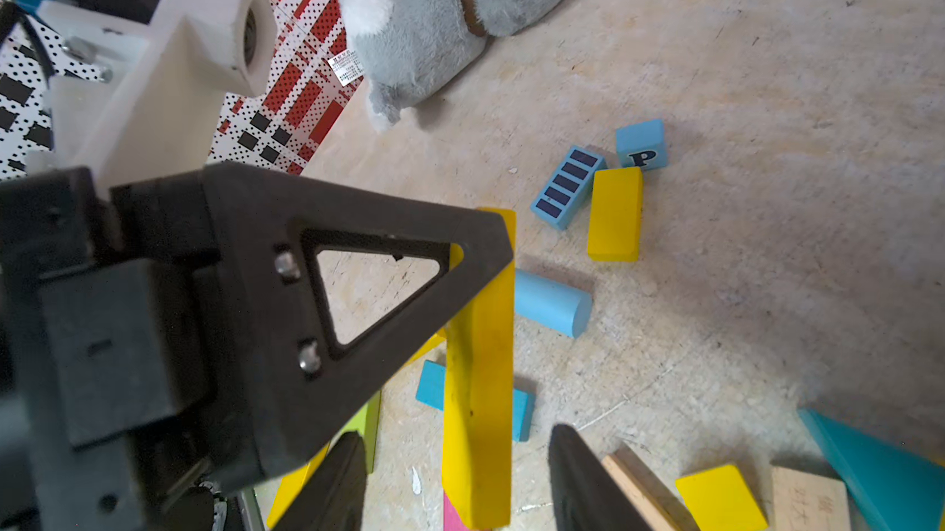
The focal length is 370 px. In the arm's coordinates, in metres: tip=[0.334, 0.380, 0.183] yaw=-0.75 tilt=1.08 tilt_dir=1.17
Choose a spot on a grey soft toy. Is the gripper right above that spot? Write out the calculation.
Grey soft toy: at (424, 0)
Where the gripper would land: (492, 463)
Offset right in the picture ≈ -0.070 m
Offset up in the picture ≈ 0.348 m
Picture right, in the arm's axes = (cos(yaw), sin(yaw)) = (cos(-0.75), sin(-0.75)) = (0.732, -0.682)
Picture up, in the arm's axes = (-sin(yaw), cos(yaw)) = (0.682, 0.732)
Move = offset right × picture right + offset up × picture up = -0.070 × (0.732, -0.682) + 0.348 × (0.682, 0.732) = (0.186, 0.302) m
New position = tip + move = (0.334, 0.380) + (0.186, 0.302) = (0.520, 0.682) m
Distance to move = √(0.186² + 0.302²) = 0.355 m
Lined up (within 0.02 m)? 0.355 ≥ 0.02, so no
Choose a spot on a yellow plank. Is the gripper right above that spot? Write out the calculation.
Yellow plank: at (617, 183)
Where the gripper would land: (492, 463)
Offset right in the picture ≈ 0.044 m
Offset up in the picture ≈ 0.163 m
Picture right, in the arm's axes = (cos(yaw), sin(yaw)) = (cos(-0.75), sin(-0.75)) = (0.732, -0.682)
Picture up, in the arm's axes = (-sin(yaw), cos(yaw)) = (0.682, 0.732)
Move = offset right × picture right + offset up × picture up = 0.044 × (0.732, -0.682) + 0.163 × (0.682, 0.732) = (0.143, 0.089) m
New position = tip + move = (0.334, 0.380) + (0.143, 0.089) = (0.477, 0.469) m
Distance to move = √(0.143² + 0.089²) = 0.168 m
Lined up (within 0.02 m)? 0.168 ≥ 0.02, so no
